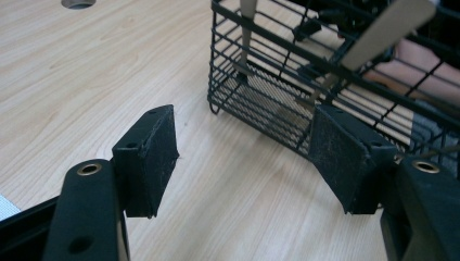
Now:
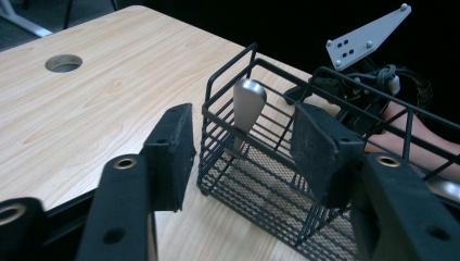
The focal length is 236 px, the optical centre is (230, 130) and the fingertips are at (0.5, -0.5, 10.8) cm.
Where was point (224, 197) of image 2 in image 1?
[234, 112]
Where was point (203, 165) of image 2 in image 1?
[213, 84]
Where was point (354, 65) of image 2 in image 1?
out of view
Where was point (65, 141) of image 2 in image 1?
[87, 67]
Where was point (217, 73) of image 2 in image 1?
out of view
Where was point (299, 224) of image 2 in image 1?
[305, 136]
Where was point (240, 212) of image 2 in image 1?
[250, 123]
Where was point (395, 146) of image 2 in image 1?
[401, 73]
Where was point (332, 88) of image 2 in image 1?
[341, 19]
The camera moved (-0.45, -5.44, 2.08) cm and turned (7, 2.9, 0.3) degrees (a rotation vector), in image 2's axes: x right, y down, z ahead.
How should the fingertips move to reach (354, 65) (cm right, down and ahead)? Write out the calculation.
Match in image 1: out of view, so can't triangulate
Depth by eye ≈ 25.7 cm
Right of the camera = (x − centre x) × depth ÷ focal length = (354 − 230) × 25.7 ÷ 236 = 13.5 cm
Down from the camera = (y − centre y) × depth ÷ focal length = (65 − 130) × 25.7 ÷ 236 = -7.1 cm
Offset = (right, down, depth) − fingertips = (13.5, -7.1, 25.7) − (0.5, -0.5, 10.8) = (13.0, -6.6, 14.9) cm
Between the fingers? no
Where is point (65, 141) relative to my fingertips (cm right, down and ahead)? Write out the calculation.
Match in image 1: (87, 67)
Lens distortion: small
Corrected for the turn = (87, 67) rotated by (-7, -2.9, -0.3) degrees = (74, 96)
Disparity in y = 96 − 141 = -45 px
Pixels from centre = 96 − 130 = -34 px
Depth = (focal length × move down − pixels from centre × move ahead) ÷ disparity = (236 × (-5.44) − (-34) × 2.08) ÷ (-45) = (-1283.84 − (-70.72)) ÷ (-45) = -1213.12 ÷ (-45) = 27.0 cm
Right of the camera = (x − centre x) × depth ÷ focal length = (65 − 230) × 27.0 ÷ 236 = -18.9 cm
Down from the camera = (y − centre y) × depth ÷ focal length = (141 − 130) × 27.0 ÷ 236 = 1.3 cm
Offset = (right, down, depth) − fingertips = (-18.9, 1.3, 27.0) − (0.5, -0.5, 10.8) = (-19.4, 1.8, 16.2) cm
Between the fingers? no
